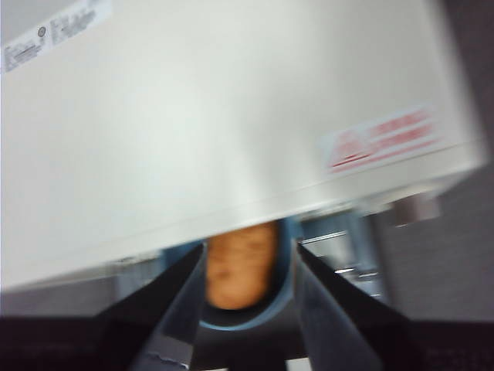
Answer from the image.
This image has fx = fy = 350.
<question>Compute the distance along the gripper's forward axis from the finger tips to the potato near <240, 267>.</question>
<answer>About 113 mm.</answer>
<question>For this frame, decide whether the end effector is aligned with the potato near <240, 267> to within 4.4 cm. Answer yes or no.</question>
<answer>no</answer>
